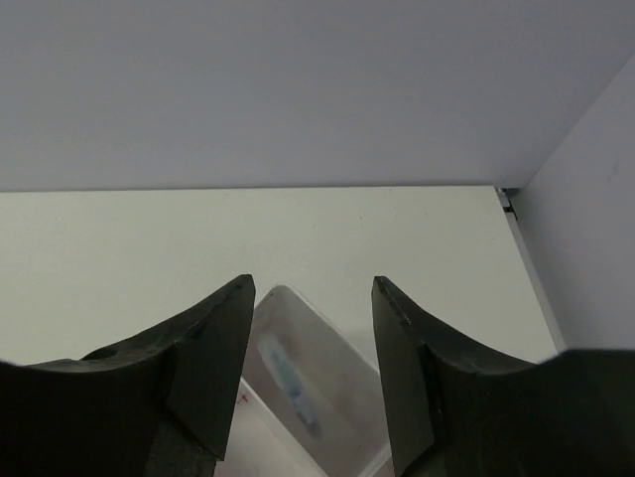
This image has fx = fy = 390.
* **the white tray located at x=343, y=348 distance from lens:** 20cm
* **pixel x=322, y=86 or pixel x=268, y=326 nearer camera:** Pixel x=268, y=326
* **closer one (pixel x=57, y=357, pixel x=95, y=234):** Pixel x=57, y=357
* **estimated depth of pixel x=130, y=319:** 32cm
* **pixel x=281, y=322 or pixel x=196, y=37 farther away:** Pixel x=196, y=37
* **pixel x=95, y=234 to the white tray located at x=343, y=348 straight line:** 28cm
